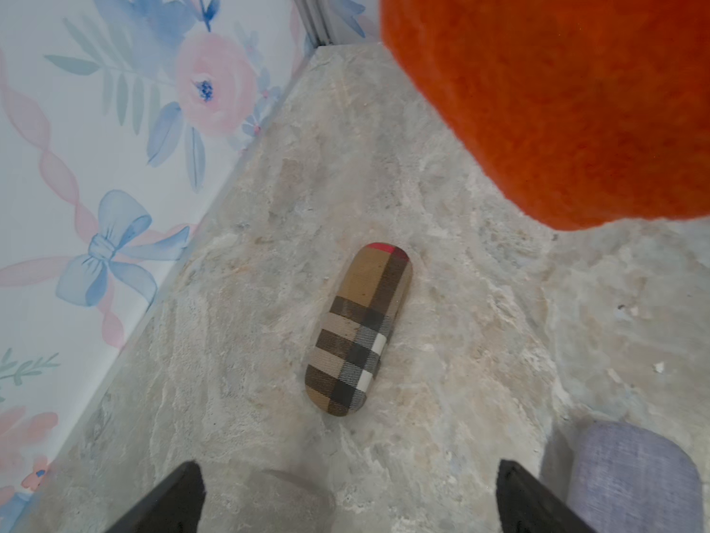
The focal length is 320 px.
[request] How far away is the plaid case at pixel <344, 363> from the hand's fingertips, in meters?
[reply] 0.188
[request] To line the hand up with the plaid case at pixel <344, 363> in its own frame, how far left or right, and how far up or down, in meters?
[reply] left by 0.007 / down by 0.092
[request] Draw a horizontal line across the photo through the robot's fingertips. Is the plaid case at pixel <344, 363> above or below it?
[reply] above
